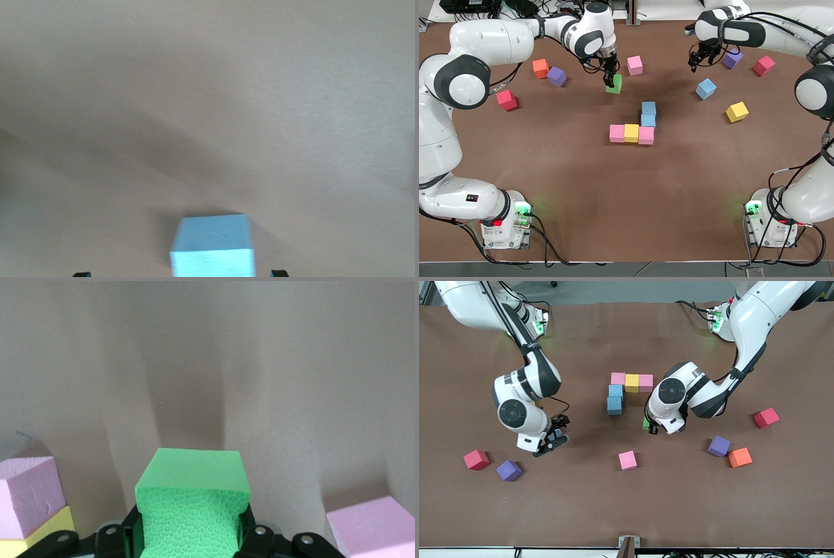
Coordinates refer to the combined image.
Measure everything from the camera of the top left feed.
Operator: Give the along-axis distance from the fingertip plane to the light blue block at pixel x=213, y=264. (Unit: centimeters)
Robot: 6.9 centimeters.
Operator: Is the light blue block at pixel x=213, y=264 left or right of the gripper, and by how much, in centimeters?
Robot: Right: 2.1 centimeters.
